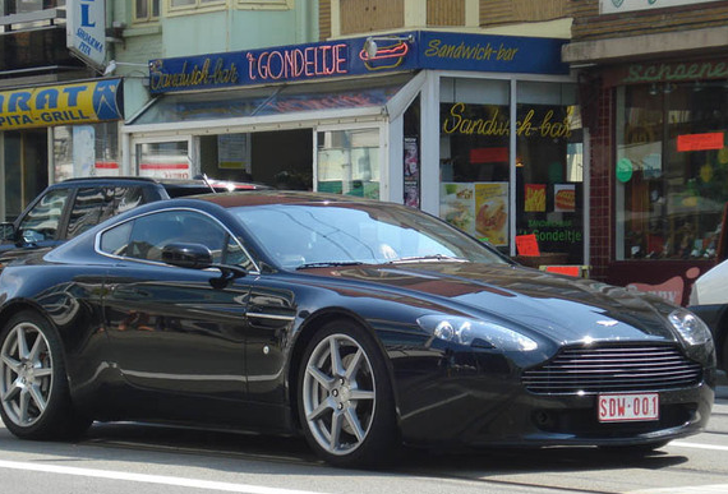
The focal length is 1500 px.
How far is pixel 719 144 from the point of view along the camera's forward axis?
1857cm

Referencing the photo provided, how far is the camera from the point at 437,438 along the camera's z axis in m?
6.98

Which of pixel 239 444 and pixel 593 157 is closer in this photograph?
pixel 239 444

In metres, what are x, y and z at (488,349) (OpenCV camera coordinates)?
(0.57, 0.47, 6.89)

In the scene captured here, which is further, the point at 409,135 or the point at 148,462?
the point at 409,135

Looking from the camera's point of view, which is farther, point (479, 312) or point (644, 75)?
point (644, 75)

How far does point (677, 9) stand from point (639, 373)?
11893 mm

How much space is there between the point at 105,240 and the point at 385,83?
11211 millimetres

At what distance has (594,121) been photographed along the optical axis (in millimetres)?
19942

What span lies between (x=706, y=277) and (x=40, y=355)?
5.90m

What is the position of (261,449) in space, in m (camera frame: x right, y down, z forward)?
(-0.57, 1.12, 8.30)

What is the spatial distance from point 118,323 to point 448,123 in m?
11.5

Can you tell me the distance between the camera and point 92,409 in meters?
8.71

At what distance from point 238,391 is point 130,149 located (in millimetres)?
16681

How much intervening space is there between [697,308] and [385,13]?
402 inches

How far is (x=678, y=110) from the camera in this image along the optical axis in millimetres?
19022

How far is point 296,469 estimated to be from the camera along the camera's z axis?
7387 millimetres

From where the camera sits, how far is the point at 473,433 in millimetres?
6935

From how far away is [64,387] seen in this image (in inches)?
345

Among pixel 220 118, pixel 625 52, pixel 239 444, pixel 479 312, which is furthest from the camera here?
pixel 220 118

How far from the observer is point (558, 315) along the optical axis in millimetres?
7150

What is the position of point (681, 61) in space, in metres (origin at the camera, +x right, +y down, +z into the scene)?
(3.93, -2.29, 18.65)

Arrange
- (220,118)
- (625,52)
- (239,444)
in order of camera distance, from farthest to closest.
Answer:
(220,118), (625,52), (239,444)
